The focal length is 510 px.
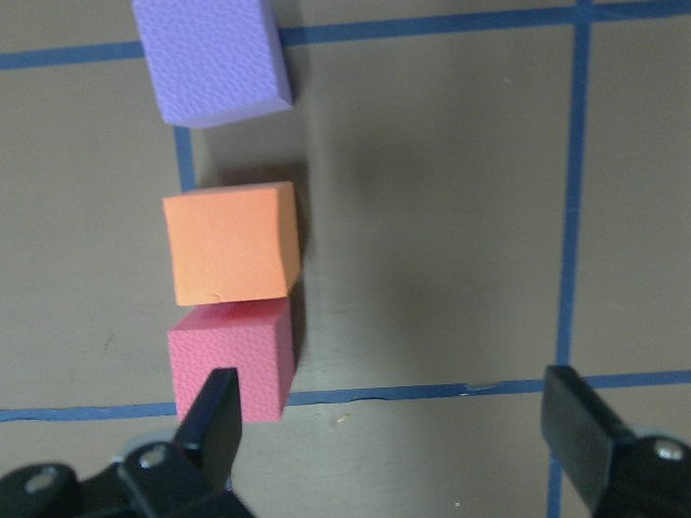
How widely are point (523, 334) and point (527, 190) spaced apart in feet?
0.317

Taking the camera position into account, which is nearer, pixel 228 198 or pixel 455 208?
pixel 228 198

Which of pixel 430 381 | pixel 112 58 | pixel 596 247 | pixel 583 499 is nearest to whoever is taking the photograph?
pixel 583 499

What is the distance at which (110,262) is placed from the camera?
33.1 cm

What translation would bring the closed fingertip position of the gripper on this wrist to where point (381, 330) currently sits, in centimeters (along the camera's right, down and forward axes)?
(0.7, 1.1, 18.1)

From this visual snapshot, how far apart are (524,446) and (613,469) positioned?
0.919 feet

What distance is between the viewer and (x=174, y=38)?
23.5 centimetres

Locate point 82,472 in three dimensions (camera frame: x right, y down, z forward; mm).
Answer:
(-200, 158, 370)

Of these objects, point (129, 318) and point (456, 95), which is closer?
point (456, 95)

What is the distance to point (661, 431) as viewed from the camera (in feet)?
1.168

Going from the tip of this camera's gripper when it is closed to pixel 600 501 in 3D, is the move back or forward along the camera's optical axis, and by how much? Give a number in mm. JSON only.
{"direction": "back", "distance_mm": 79}

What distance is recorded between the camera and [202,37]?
0.769ft

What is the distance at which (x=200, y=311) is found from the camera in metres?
0.311

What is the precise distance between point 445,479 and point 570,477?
26.5 cm

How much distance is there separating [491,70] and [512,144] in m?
0.045

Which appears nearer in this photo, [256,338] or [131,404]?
[256,338]

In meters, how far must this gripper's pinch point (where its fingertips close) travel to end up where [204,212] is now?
0.157

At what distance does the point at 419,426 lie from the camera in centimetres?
35.8

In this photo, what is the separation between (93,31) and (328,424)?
293 millimetres

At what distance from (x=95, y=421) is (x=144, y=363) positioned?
6.0 centimetres

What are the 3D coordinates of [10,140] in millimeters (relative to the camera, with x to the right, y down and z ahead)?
(-214, -72, 312)

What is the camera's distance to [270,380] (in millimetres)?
287

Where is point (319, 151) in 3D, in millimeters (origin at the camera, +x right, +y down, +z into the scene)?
(-22, -65, 312)

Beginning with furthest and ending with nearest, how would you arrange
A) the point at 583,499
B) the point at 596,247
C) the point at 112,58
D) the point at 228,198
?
the point at 596,247, the point at 112,58, the point at 228,198, the point at 583,499

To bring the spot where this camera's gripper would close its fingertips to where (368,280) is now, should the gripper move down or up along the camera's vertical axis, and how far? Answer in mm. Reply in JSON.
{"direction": "up", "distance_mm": 24}

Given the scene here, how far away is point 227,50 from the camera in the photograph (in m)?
0.236

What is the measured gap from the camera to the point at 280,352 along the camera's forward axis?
29.4 cm
